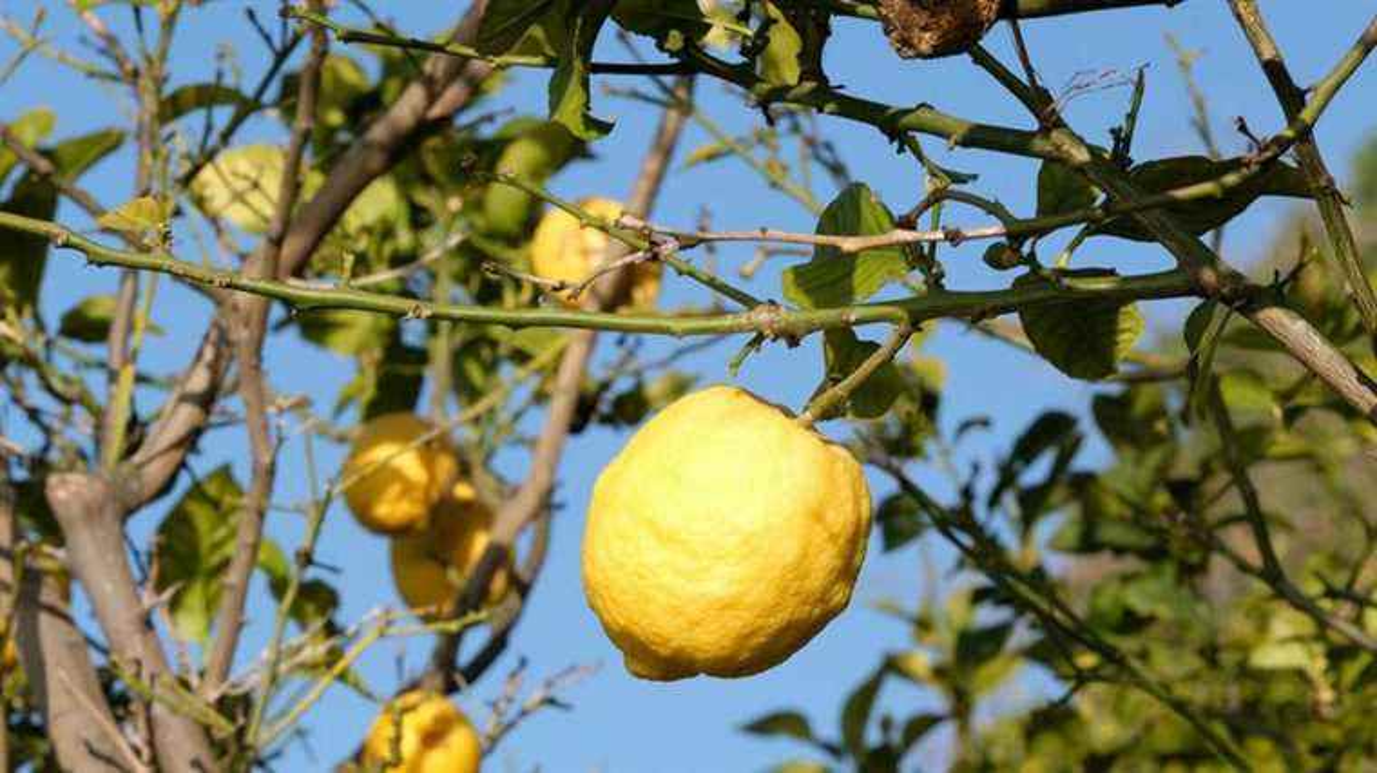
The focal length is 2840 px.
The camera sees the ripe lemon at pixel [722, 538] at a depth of 77 cm.
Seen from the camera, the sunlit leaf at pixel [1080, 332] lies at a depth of 83 cm.
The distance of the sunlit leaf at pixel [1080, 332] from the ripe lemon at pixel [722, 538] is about 14 cm.
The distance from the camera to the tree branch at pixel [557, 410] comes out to 146 cm.
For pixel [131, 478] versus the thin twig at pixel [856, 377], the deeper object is pixel [131, 478].
